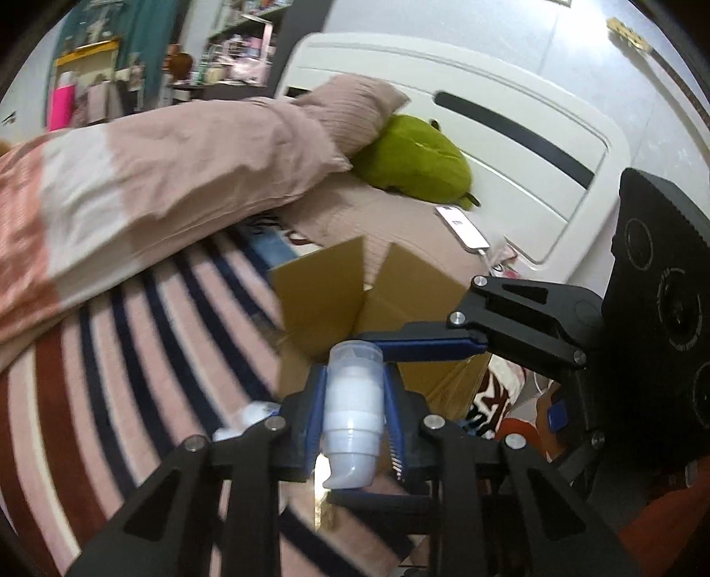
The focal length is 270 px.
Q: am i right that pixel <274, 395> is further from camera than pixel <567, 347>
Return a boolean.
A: True
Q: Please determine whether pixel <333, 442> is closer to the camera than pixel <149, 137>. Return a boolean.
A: True
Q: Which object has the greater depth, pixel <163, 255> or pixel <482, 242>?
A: pixel <482, 242>
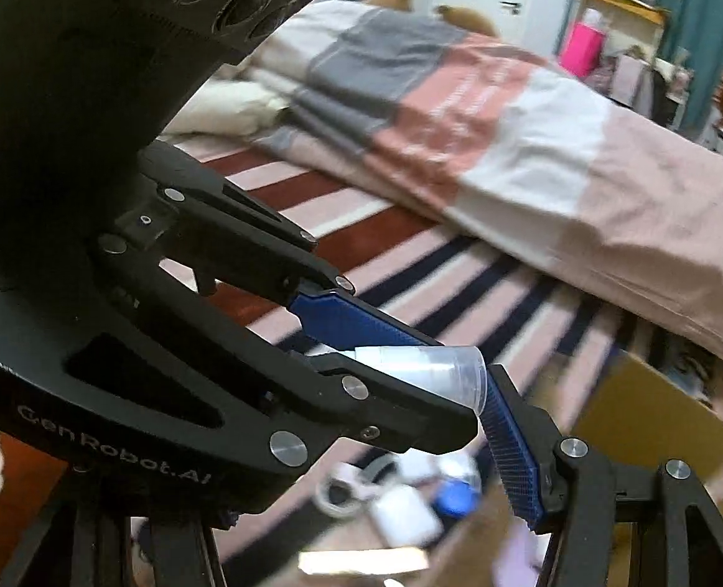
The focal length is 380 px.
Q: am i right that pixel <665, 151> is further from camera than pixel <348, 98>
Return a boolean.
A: False
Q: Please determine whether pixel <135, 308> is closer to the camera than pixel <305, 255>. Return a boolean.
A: True
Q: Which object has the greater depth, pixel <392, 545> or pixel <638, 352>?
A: pixel <638, 352>
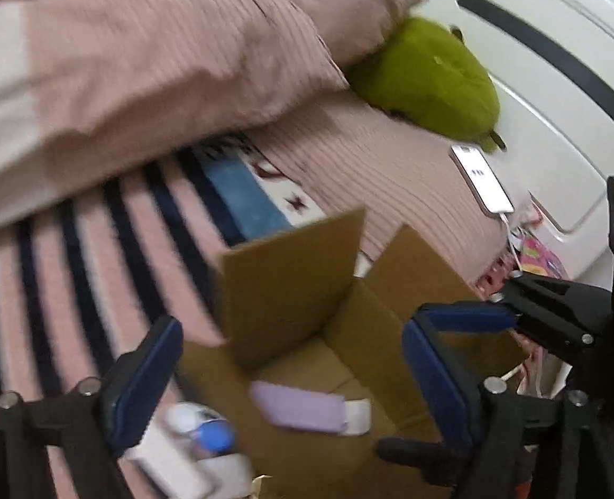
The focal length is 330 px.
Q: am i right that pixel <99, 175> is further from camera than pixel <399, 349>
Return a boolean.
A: True
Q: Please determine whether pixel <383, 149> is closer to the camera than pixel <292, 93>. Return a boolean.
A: False
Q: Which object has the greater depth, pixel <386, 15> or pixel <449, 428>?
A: pixel <386, 15>
